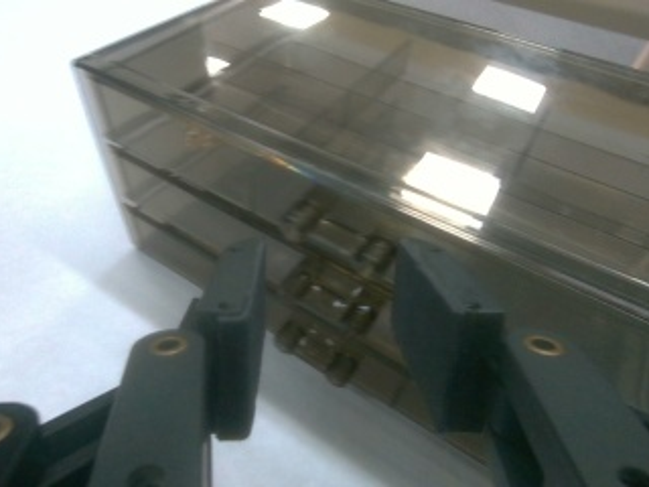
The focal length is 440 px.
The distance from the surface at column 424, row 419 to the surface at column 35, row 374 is 6.6 inches.
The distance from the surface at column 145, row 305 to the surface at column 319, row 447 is 4.2 inches.
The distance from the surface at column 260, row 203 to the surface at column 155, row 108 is 2.0 inches.
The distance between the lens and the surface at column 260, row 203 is 6.1 inches.
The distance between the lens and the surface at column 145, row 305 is 8.3 inches.
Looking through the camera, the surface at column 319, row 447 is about 6.9 inches away.
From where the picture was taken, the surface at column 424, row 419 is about 7.1 inches away.
